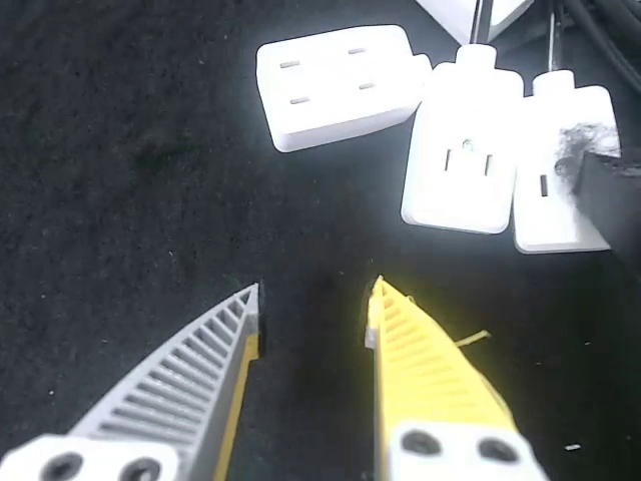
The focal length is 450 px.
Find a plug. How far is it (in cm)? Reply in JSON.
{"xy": [337, 85], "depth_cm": 13.6}
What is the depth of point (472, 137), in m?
0.134
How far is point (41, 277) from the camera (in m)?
0.149
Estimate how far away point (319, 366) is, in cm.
14.6
